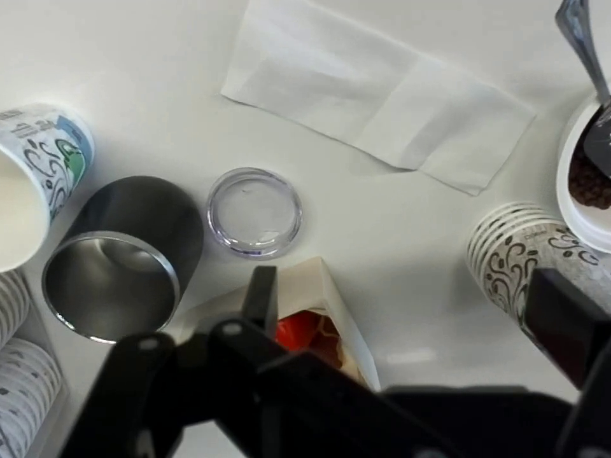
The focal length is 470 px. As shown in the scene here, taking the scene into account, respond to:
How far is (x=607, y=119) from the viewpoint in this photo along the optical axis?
320 mm

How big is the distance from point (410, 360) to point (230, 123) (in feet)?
0.953

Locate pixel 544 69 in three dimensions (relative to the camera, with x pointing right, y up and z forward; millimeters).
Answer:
(177, 118, 344)

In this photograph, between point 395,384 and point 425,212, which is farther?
point 395,384

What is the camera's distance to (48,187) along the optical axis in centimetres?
27.0

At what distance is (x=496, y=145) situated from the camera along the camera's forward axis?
1.203 feet

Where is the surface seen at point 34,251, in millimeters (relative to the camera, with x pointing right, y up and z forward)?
(-150, -13, 262)

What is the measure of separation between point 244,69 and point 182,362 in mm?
271

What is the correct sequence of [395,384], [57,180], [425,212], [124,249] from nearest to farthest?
[57,180] → [124,249] → [425,212] → [395,384]

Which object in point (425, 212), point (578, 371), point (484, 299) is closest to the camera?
point (578, 371)

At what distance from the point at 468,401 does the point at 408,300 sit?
347 millimetres

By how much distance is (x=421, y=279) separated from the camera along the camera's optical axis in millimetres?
423

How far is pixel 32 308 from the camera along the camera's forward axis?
41.5cm

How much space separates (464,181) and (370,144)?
85 millimetres

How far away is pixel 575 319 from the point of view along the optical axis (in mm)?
129

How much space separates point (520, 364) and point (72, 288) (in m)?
0.419

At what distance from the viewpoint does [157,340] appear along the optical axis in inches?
4.28

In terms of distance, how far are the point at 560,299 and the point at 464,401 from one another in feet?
0.210

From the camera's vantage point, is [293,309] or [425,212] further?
[425,212]

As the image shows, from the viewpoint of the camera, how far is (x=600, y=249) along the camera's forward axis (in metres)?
0.349

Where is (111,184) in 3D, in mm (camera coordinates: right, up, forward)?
(-139, 32, 337)

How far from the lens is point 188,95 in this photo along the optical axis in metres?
0.345

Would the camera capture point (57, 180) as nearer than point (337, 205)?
Yes
